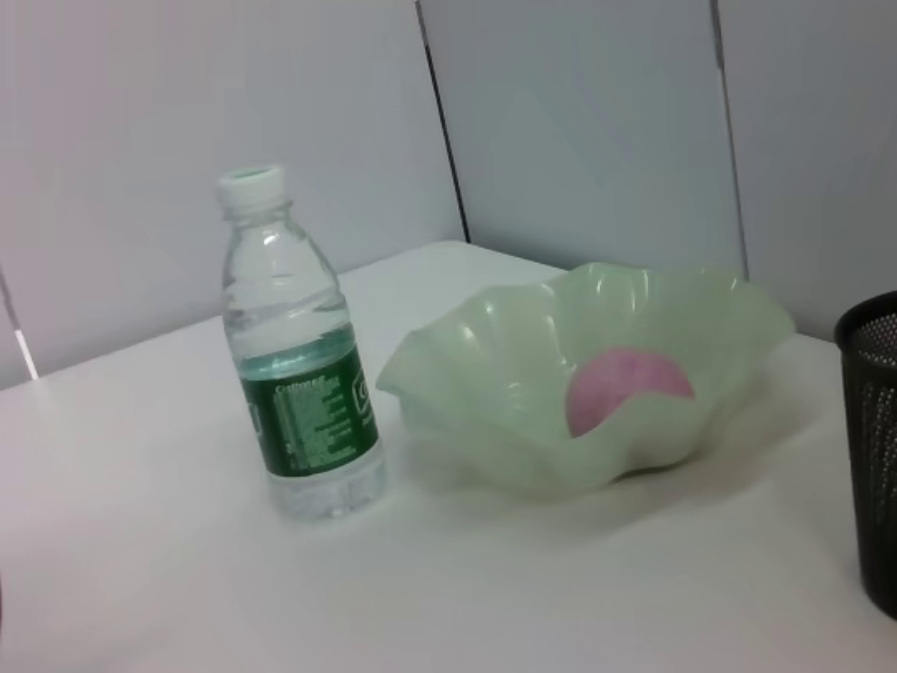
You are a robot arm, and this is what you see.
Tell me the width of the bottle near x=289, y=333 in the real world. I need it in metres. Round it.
0.06

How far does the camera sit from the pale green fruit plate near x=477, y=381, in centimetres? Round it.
59

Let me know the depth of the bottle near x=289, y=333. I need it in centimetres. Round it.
48

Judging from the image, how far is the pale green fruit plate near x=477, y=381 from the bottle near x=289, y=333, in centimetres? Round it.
14

